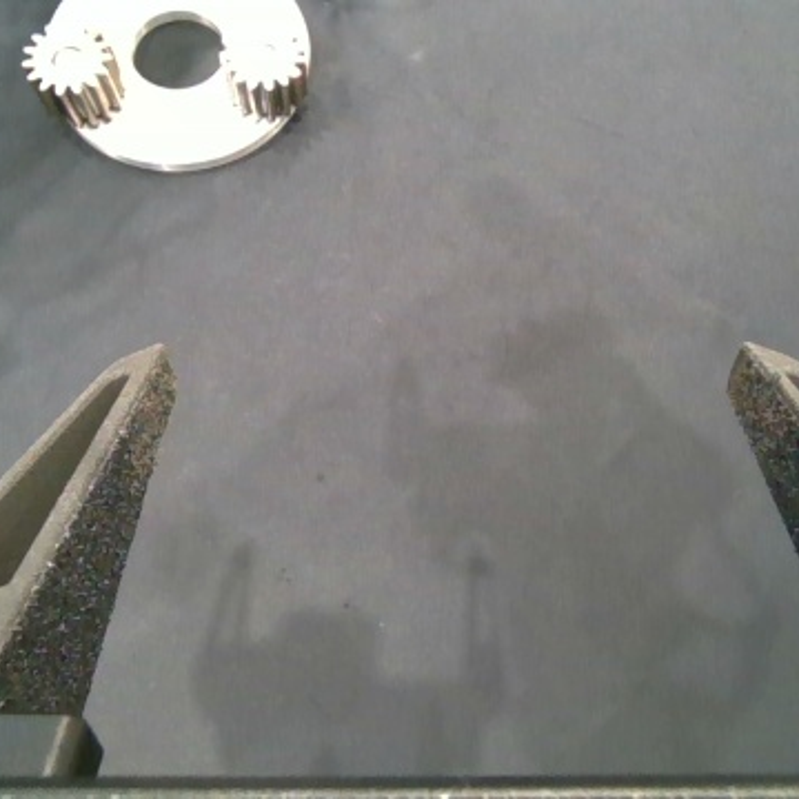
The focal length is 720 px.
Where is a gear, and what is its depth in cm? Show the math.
Pixel: (72, 65)
Edges: (42, 98), (113, 48)
Size in pixels = √((113 − 42)² + (98 − 48)²) = 87 px
Real size ≈ 4.3 cm
Distance = focal length × real size ÷ size in pixels = 720 × 4.3 ÷ 87 = 35.6 cm
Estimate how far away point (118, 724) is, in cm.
30.0
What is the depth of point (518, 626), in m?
0.319
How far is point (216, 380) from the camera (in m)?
0.341
